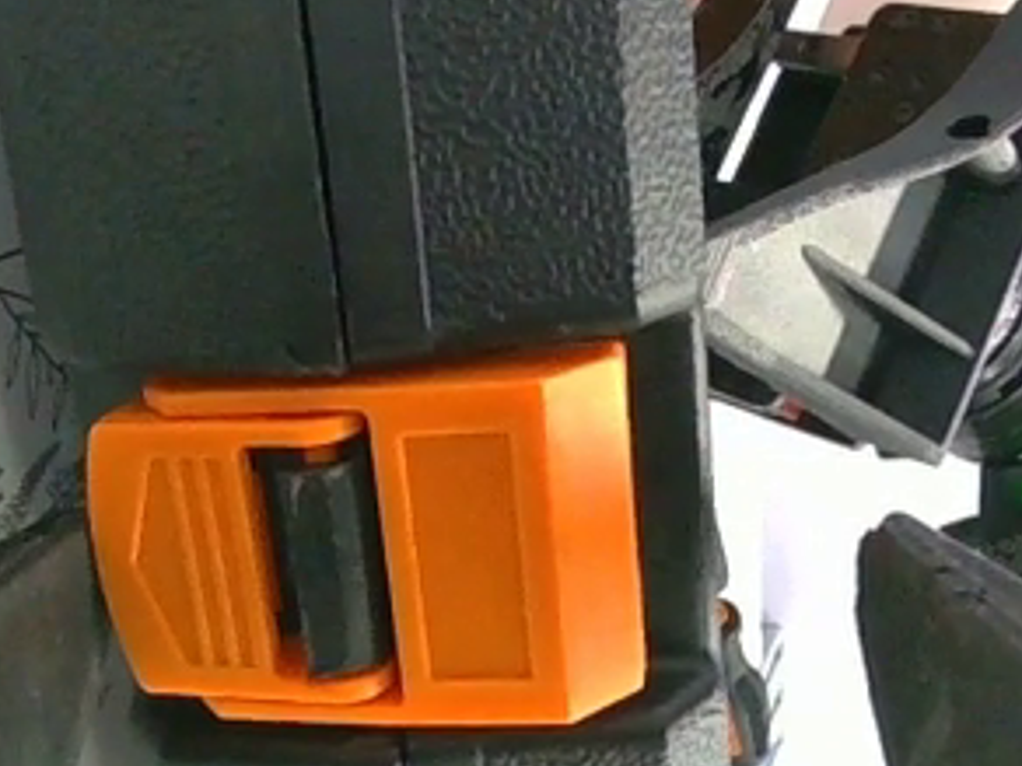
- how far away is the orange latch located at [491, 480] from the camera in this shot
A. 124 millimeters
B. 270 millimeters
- A
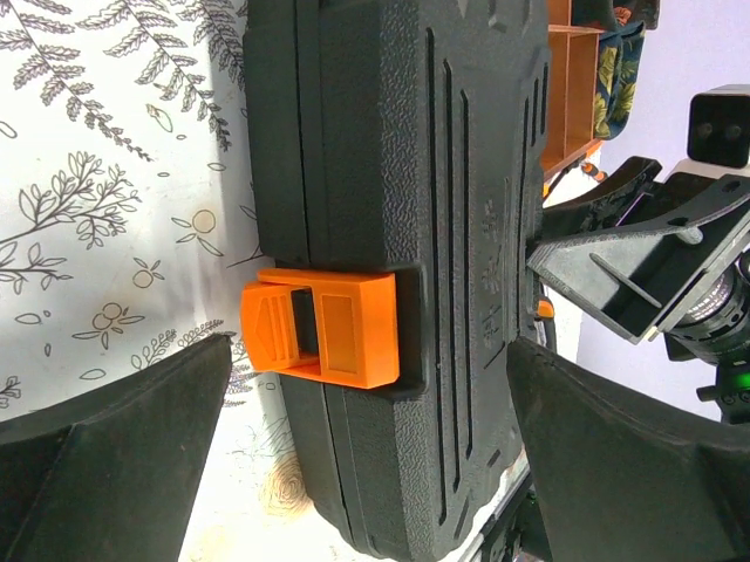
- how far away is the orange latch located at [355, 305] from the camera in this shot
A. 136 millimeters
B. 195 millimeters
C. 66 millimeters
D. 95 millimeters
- A
